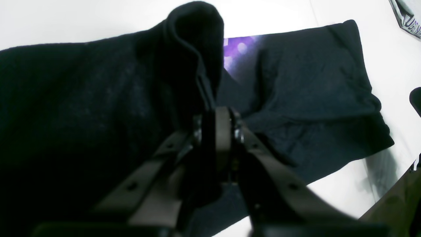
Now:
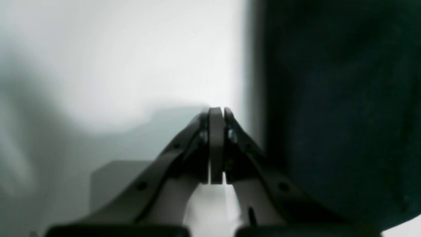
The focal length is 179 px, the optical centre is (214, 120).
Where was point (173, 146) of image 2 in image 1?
on the gripper
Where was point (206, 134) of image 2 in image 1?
on the gripper
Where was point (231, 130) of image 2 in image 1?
on the gripper
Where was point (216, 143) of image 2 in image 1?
moved
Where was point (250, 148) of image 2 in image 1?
on the gripper
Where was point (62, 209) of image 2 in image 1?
out of view
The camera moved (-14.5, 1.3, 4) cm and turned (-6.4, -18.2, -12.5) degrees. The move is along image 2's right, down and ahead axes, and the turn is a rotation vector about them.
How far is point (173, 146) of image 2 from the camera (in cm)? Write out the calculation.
In image 1: it moves with the camera, so can't triangulate
Estimated depth ≈ 8.3 cm
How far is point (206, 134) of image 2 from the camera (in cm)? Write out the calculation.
In image 1: it moves with the camera, so can't triangulate
Estimated depth ≈ 9.6 cm
